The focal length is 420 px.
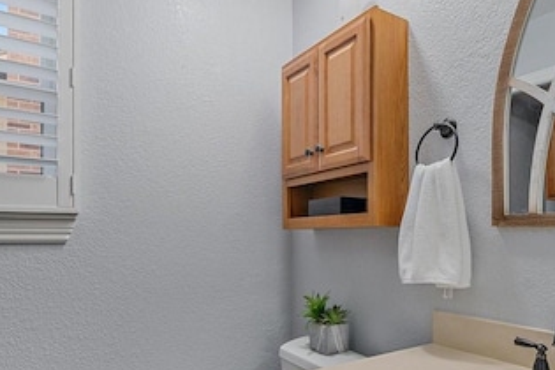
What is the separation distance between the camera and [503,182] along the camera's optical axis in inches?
44.6

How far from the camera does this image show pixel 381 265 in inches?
61.0

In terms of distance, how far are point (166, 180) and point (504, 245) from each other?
1.32 metres

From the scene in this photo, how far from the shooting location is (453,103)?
1.31 m

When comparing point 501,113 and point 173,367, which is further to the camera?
point 173,367

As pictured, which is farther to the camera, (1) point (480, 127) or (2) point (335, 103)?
(2) point (335, 103)

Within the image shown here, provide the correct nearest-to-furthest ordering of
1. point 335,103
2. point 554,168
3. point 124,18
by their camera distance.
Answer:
point 554,168 → point 335,103 → point 124,18

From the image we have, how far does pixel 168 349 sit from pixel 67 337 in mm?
375

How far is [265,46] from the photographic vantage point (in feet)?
7.00

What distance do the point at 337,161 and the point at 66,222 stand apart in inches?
39.9

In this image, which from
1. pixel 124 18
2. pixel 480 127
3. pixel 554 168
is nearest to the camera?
pixel 554 168

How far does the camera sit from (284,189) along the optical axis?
6.10 ft

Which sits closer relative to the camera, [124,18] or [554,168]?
[554,168]

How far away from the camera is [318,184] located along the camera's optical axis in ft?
6.23

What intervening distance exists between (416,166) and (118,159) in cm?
114

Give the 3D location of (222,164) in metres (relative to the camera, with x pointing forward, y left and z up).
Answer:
(1.96, 0.23, 0.07)

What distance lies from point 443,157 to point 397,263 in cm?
41

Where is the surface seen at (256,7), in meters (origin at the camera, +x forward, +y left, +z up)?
(2.13, 0.08, 0.81)

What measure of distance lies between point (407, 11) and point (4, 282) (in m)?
1.69

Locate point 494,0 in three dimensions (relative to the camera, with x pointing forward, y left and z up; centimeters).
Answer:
(123, -63, 52)

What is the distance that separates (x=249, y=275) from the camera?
196 centimetres

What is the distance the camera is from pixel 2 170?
155 cm

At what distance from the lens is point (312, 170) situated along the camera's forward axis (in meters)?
1.64
